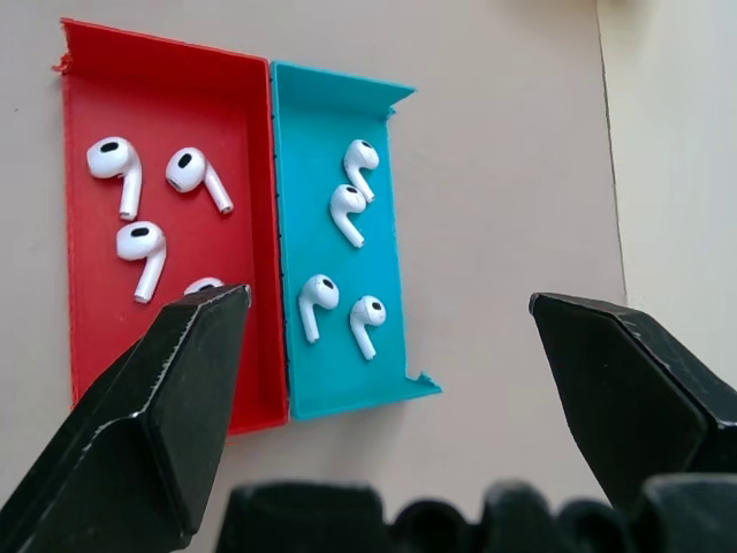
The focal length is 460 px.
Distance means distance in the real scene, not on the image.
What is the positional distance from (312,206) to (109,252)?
0.090m

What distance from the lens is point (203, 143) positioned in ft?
0.652

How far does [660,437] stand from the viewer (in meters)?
0.066

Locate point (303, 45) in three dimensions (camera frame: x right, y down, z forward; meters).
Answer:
(-0.031, -0.119, 0.232)

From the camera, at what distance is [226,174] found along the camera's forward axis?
20.2 cm

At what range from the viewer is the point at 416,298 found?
0.246m

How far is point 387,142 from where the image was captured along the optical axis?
24.6 centimetres

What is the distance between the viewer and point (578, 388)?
0.086 m

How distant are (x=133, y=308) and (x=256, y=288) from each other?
4.9 cm

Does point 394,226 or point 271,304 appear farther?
point 394,226

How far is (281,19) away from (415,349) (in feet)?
0.600

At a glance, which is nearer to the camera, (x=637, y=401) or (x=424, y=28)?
(x=637, y=401)

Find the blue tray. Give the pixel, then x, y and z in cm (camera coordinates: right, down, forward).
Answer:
[334, 243], at (-1.4, -1.6, 22.5)

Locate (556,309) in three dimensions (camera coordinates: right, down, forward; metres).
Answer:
(0.040, 0.007, 0.093)

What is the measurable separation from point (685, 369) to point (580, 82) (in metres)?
0.339

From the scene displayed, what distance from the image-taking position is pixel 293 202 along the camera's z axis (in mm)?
217

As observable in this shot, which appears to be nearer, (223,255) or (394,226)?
(223,255)

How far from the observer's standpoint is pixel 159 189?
0.618 feet
